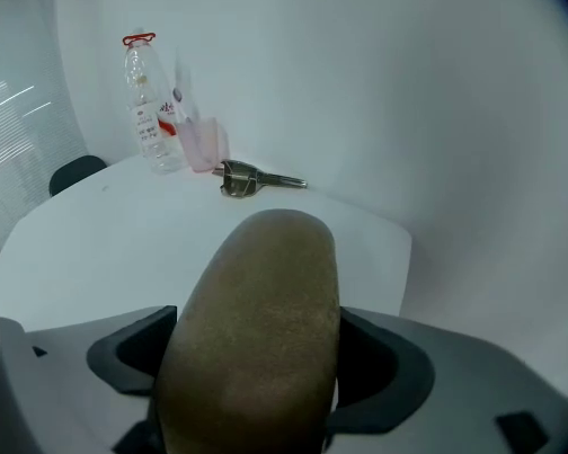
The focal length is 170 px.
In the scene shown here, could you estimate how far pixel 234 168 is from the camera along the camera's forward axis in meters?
0.25

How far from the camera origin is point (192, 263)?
0.16m

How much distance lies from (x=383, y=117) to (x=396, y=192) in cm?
9.0

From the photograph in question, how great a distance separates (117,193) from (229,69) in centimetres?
34.1

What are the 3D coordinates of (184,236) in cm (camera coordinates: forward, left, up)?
(18.6, 12.2, -1.1)

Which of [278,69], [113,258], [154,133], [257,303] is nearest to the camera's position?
[257,303]

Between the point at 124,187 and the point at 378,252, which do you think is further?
the point at 124,187

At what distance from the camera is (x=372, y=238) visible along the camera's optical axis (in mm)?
203

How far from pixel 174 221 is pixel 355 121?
0.27 m

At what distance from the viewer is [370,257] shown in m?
0.18

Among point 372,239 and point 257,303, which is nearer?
point 257,303

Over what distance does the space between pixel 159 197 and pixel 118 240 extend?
108 millimetres

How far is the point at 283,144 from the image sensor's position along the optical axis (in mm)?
254

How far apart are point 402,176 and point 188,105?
1.338 feet

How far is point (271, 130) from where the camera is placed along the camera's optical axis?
25.0 cm

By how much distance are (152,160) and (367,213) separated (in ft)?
1.41

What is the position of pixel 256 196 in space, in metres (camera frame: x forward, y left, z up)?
(0.255, 0.042, 0.047)

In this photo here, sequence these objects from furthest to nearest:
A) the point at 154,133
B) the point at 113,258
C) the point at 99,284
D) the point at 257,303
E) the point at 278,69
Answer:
1. the point at 154,133
2. the point at 278,69
3. the point at 113,258
4. the point at 99,284
5. the point at 257,303

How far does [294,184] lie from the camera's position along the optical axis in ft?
0.89

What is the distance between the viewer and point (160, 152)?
28.6cm

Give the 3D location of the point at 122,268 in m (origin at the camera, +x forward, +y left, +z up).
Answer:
(0.138, 0.181, -0.049)

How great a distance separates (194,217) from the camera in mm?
212

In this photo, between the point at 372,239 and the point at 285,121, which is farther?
the point at 285,121
